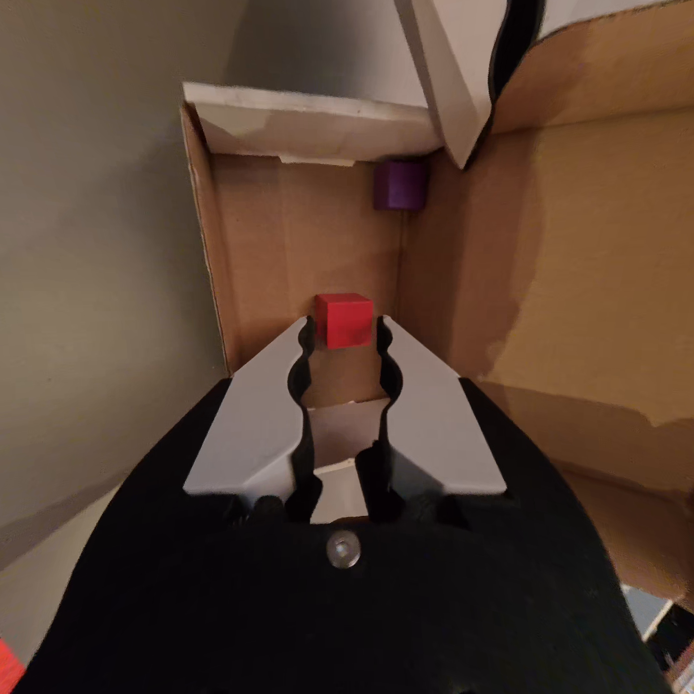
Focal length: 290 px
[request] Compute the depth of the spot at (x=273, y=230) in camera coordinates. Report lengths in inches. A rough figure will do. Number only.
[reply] 6
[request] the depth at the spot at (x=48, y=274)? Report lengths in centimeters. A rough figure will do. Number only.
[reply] 13
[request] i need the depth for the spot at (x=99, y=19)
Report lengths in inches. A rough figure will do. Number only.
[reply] 4
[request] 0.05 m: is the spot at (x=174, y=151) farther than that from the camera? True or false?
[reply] true
